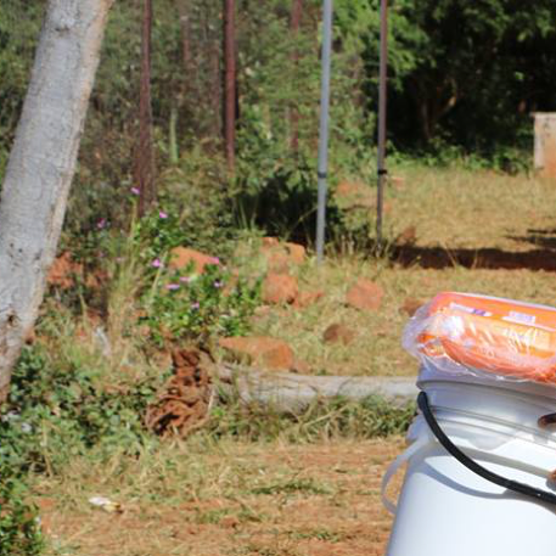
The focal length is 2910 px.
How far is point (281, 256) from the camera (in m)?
20.506
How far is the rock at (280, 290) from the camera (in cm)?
1771.7
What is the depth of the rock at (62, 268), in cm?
1457.0
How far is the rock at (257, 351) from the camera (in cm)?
1414.9
